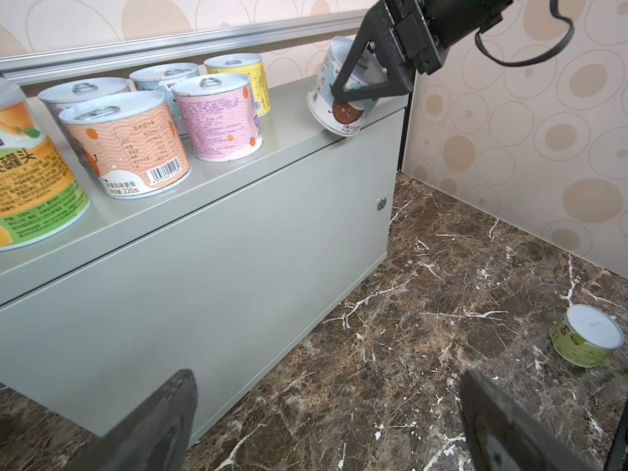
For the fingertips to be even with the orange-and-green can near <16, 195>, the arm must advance 4 inches.
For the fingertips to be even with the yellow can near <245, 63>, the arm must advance 13 inches.
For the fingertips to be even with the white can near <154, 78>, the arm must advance 11 inches.
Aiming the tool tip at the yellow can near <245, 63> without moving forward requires 4 inches left and 4 inches up.
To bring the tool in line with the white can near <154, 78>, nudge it left.
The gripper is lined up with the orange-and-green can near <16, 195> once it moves 8 inches left and 1 inch up.
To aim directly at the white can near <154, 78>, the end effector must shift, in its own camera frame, up.
